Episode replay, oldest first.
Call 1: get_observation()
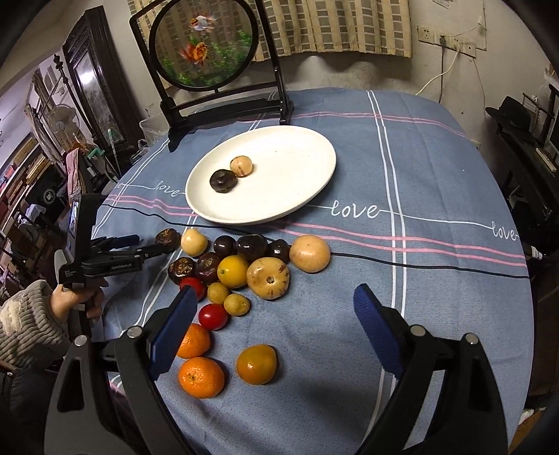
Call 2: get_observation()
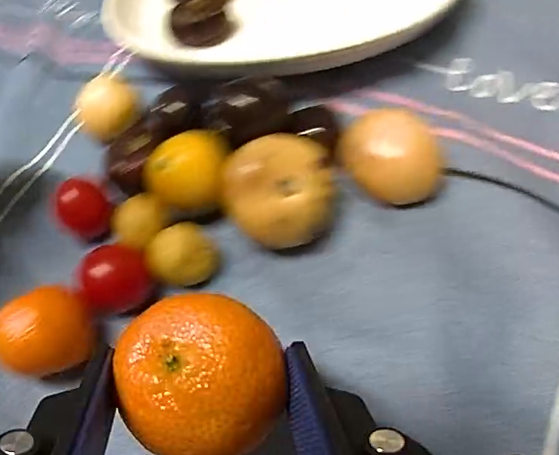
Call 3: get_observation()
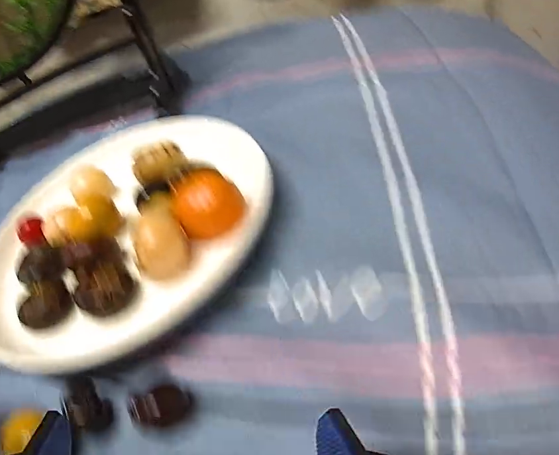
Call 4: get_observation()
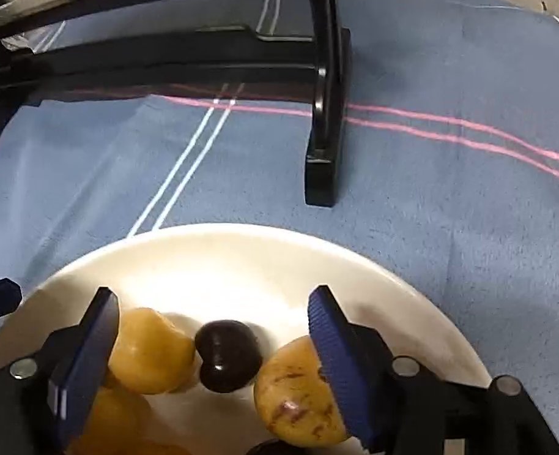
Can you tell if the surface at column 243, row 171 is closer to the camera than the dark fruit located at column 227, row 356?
No.
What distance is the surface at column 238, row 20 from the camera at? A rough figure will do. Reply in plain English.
The distance between the lens and the surface at column 238, row 20 is 0.32 m.
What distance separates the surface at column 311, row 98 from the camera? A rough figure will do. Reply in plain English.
The distance from the camera to the surface at column 311, row 98 is 0.26 m.
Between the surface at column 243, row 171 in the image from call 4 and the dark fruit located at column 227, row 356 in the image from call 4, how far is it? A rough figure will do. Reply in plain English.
The surface at column 243, row 171 in the image from call 4 lies at a distance from the dark fruit located at column 227, row 356 in the image from call 4 of about 0.12 m.
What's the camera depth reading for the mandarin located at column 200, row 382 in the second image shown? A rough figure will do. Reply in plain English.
The mandarin located at column 200, row 382 in the second image shown has a depth from the camera of 0.10 m.
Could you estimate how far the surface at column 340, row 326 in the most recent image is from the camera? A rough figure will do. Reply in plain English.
The camera sees the surface at column 340, row 326 in the most recent image at a depth of 0.10 m.
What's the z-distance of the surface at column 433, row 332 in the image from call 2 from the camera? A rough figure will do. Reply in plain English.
The surface at column 433, row 332 in the image from call 2 is at a depth of 0.16 m.
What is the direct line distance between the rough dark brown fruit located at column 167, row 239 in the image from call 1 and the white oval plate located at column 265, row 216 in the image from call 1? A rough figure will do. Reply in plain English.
The distance from the rough dark brown fruit located at column 167, row 239 in the image from call 1 to the white oval plate located at column 265, row 216 in the image from call 1 is 0.16 m.
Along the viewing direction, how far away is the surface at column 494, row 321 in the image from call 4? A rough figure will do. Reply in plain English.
Along the camera's viewing axis, the surface at column 494, row 321 in the image from call 4 is 0.15 m out.
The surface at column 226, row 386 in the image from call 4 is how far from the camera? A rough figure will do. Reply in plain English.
The surface at column 226, row 386 in the image from call 4 sits 0.14 m from the camera.
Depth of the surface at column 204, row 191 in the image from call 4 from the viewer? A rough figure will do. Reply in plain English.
The surface at column 204, row 191 in the image from call 4 appears at a camera distance of 0.23 m.
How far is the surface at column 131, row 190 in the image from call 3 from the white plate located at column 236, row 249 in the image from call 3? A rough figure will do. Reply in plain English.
The direct distance between the surface at column 131, row 190 in the image from call 3 and the white plate located at column 236, row 249 in the image from call 3 works out to 0.17 m.
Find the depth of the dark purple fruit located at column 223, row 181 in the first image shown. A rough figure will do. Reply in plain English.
The estimated depth of the dark purple fruit located at column 223, row 181 in the first image shown from the camera is 0.34 m.
